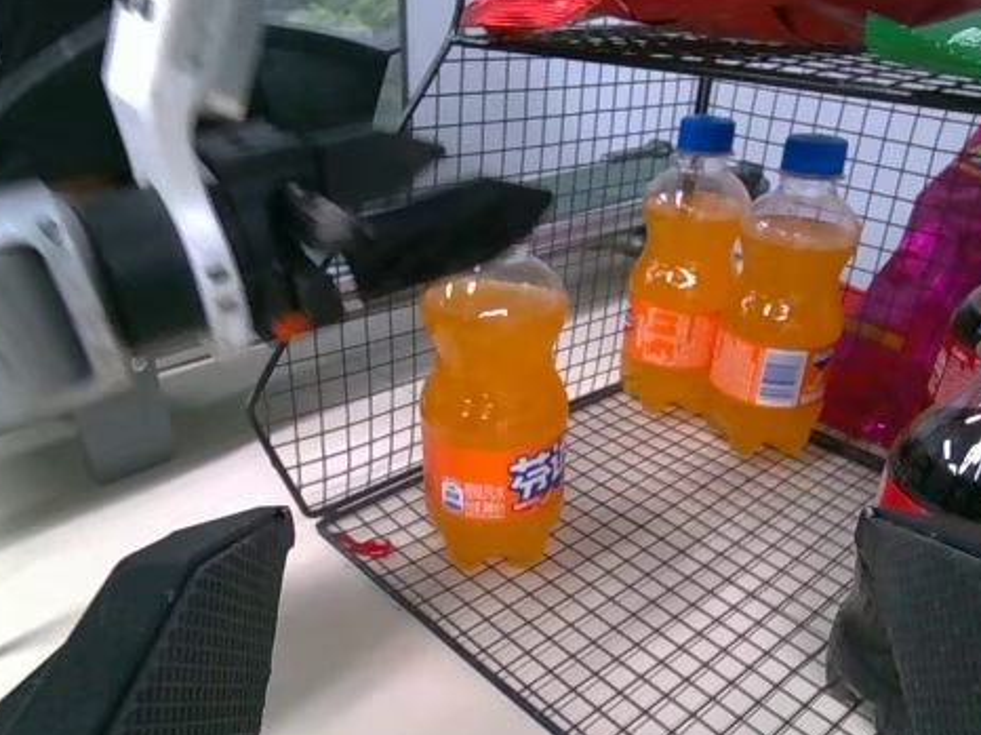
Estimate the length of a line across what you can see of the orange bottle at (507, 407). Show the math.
Real span ~ 5.7 cm
Endpoints: (422, 407), (567, 407)
Span in pixels = 567 - 422 = 145 px
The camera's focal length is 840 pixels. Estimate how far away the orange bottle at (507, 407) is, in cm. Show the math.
Depth = focal length * real span / span in pixels = 840 * 5.7 / 145 = 33.0 cm
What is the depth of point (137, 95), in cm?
20.3
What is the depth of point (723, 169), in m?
0.43
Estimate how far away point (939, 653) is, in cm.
8.4
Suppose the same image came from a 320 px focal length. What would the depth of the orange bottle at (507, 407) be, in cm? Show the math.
Depth = focal length * real span / span in pixels = 320 * 5.7 / 145 = 12.6 cm
